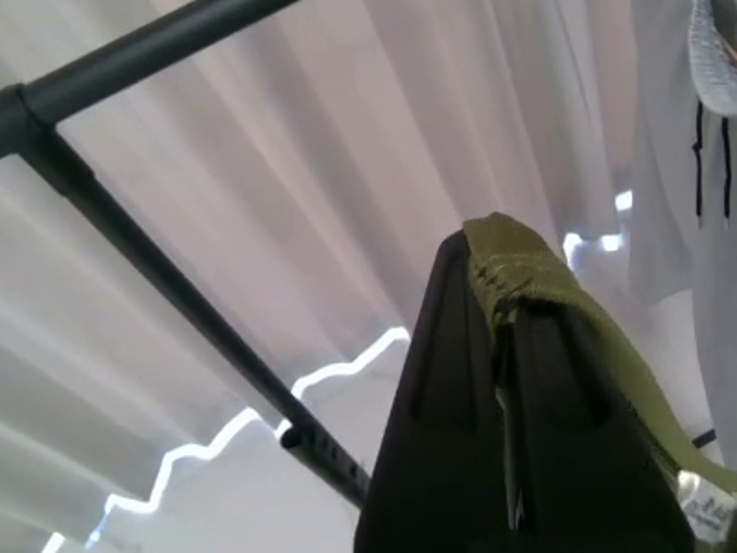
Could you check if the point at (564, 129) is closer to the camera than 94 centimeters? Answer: nope
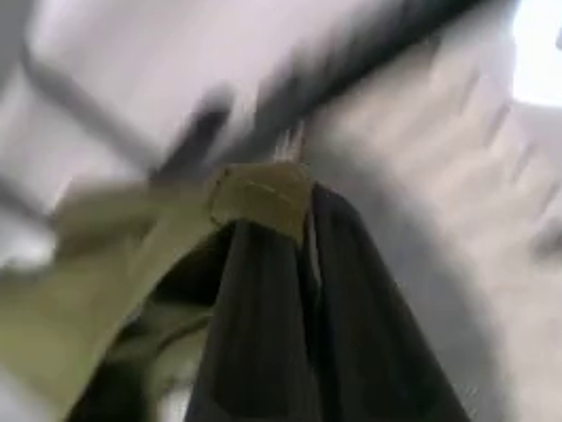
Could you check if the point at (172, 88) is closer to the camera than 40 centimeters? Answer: nope
